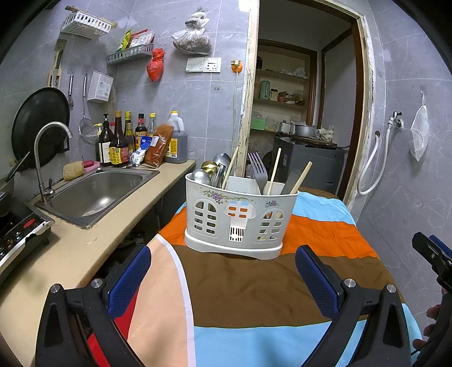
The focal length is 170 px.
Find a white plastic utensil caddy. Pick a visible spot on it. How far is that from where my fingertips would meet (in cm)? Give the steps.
Where the fingertips would meet: pixel (223, 241), depth ≈ 13.1 cm
White plastic utensil caddy: pixel (239, 221), depth ≈ 26.5 cm
Ahead = object depth - fingertip depth = 26.5 - 13.1 = 13.4 cm
Right of the fingertips ≈ 2.5 cm
Down from the fingertips ≈ 0.3 cm
Total distance = sqrt(ahead^2 + right^2 + down^2) = sqrt(13.4^2 + 2.5^2 + 0.3^2) = 13.6 cm
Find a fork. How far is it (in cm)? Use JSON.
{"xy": [261, 177], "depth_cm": 30.2}
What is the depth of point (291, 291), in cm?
22.8
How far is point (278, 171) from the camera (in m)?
1.432
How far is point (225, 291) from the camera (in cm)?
22.9
